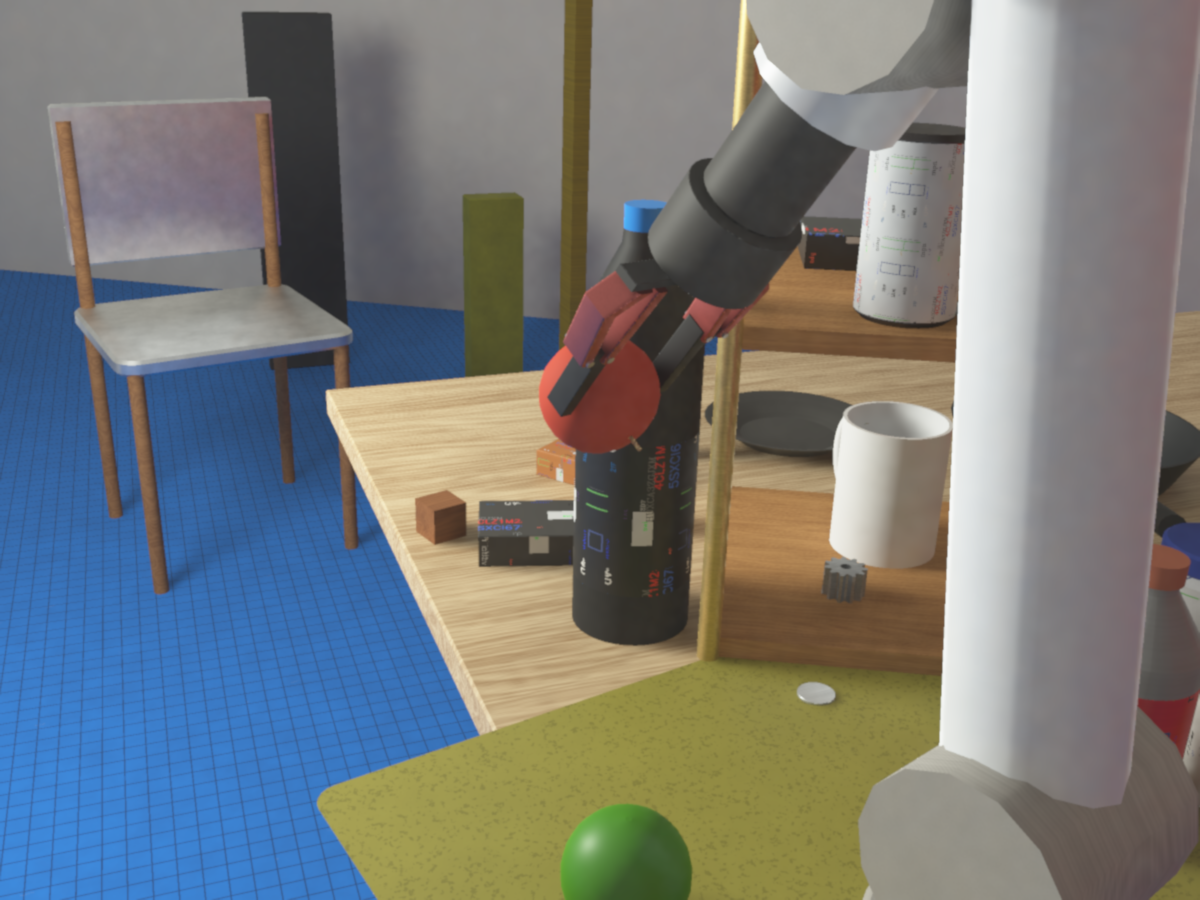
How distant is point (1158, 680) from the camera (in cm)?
64.1

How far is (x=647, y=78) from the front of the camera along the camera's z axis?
12.241 ft

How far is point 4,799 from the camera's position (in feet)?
5.66

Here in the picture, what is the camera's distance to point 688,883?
1.961ft

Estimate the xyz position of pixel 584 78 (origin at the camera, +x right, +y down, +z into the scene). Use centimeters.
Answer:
(-3.0, -72.7, 236.7)

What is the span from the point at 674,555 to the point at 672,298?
18.6 cm

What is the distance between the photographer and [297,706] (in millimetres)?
1955

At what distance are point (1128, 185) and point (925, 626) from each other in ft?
1.67

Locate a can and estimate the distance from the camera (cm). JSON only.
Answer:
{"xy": [913, 229], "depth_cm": 75.2}

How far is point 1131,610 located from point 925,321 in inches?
12.76

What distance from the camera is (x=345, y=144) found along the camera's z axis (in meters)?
4.02

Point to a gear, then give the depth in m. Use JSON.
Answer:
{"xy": [844, 580], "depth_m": 0.906}

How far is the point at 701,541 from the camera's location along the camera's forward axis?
1.04 m

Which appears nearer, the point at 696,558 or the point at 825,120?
the point at 825,120

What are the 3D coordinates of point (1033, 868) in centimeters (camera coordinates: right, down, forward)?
(17.3, 16.7, 48.4)

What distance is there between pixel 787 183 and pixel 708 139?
3300mm

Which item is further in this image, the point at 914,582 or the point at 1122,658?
the point at 914,582

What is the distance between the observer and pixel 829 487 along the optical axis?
3.780 feet

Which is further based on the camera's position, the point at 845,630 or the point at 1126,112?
the point at 845,630
